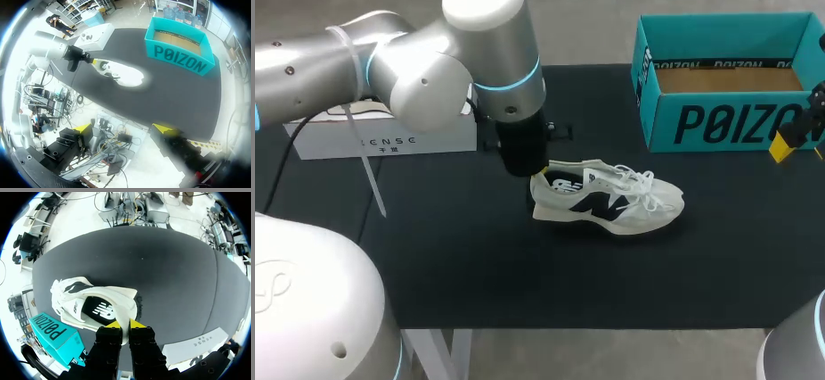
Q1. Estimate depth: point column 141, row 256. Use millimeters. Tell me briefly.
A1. 211 mm or so.

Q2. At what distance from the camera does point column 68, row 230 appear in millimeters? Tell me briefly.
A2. Its depth is about 1016 mm.

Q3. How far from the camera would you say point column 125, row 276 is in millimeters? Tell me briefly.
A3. Looks like 226 mm.

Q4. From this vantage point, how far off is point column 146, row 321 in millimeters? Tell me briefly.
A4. I'd estimate 235 mm.

